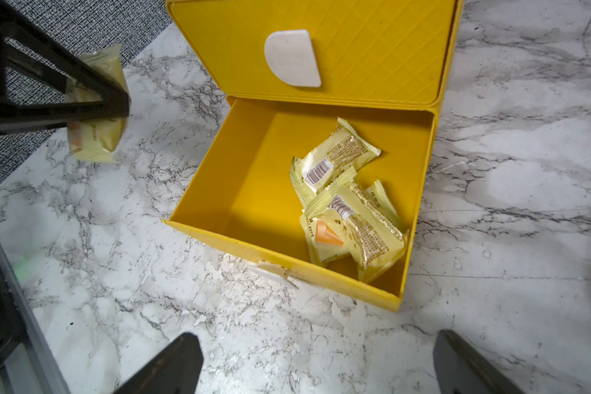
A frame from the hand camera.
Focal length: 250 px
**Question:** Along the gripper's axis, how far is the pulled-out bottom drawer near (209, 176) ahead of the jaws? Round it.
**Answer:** about 6 inches

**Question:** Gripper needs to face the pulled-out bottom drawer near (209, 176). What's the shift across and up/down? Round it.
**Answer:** left: 4 inches and up: 0 inches

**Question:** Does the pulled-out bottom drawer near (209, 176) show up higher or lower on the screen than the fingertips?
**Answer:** higher

